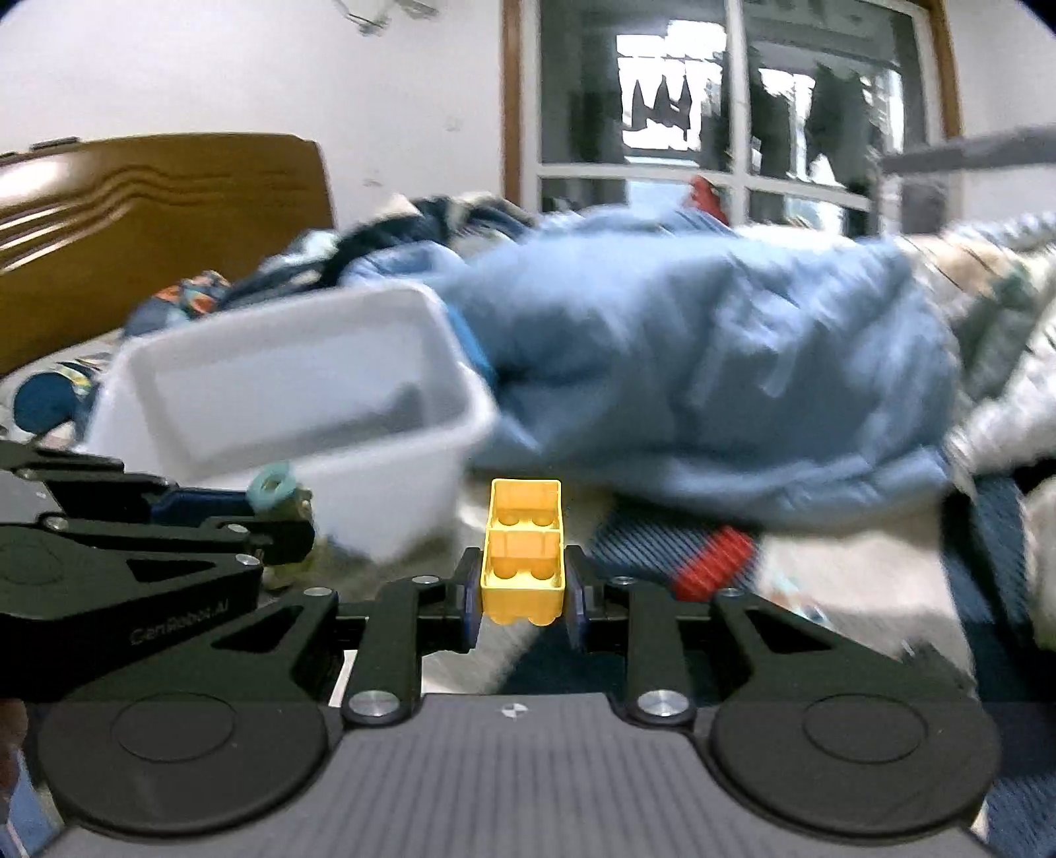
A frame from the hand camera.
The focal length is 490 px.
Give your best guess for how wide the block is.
~2.2 centimetres.
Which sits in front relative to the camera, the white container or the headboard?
The white container.
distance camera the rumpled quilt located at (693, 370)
~35.5 centimetres.
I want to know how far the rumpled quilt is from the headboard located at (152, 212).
~147.2 centimetres.
